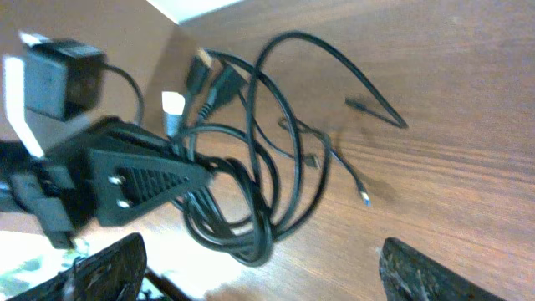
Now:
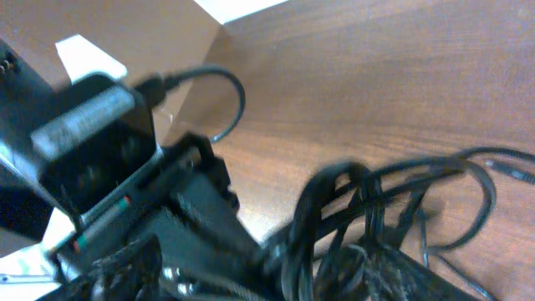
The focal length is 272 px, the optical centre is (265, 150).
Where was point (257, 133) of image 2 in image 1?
[214, 139]
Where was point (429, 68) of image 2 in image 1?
[376, 73]
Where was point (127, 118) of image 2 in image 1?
moved
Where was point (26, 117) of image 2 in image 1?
moved
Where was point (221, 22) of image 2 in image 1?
[176, 22]
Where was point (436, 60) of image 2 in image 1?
[382, 65]
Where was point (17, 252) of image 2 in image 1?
out of view
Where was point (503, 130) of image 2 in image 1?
[442, 134]
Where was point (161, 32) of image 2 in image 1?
[109, 32]
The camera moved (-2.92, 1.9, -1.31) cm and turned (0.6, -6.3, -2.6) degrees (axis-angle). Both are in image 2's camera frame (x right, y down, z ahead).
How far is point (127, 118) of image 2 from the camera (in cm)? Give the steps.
In image 1: it moved, so can't triangulate
Depth by eye ≈ 9.8 cm
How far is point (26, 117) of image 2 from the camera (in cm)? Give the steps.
In image 1: it moved, so can't triangulate
Depth by eye ≈ 8.4 cm
